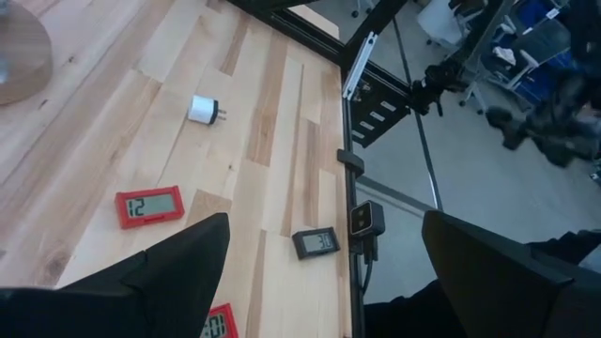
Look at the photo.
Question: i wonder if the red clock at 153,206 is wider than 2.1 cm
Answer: Yes.

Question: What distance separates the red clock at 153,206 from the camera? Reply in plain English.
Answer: About 32.8 cm from the camera.

